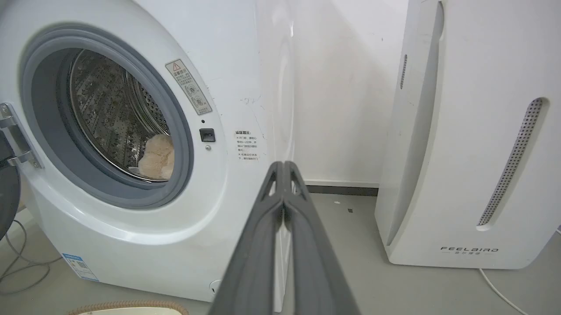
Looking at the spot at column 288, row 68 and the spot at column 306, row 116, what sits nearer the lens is the spot at column 288, row 68.
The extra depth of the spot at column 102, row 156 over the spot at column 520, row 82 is 16.7 centimeters.
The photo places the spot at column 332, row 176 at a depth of 91.6 centimeters.
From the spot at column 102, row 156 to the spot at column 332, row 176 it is 77.4 centimeters.
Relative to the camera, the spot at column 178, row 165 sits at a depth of 37.2 centimeters.
